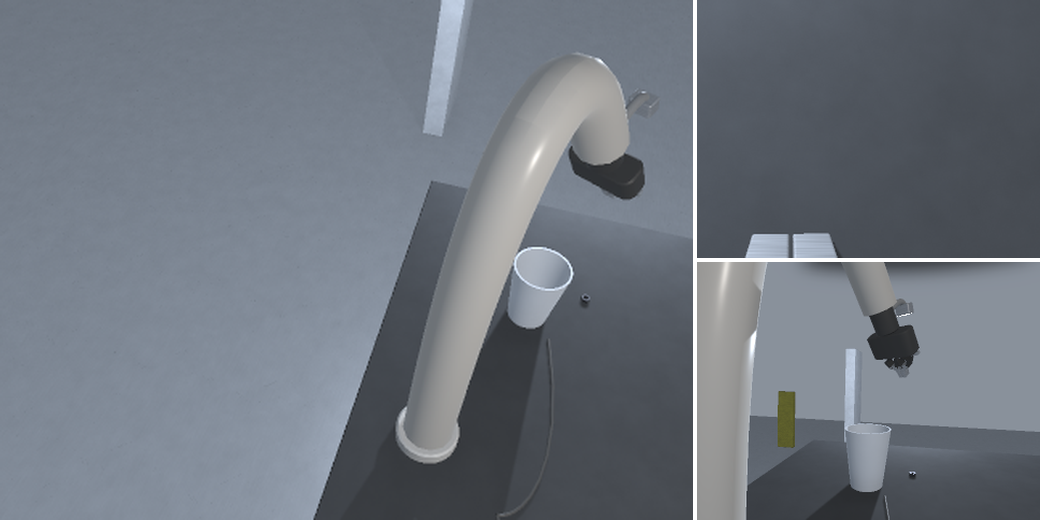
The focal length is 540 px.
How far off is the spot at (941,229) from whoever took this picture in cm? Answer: 37
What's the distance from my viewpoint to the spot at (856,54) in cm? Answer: 37
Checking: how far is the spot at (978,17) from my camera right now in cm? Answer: 40
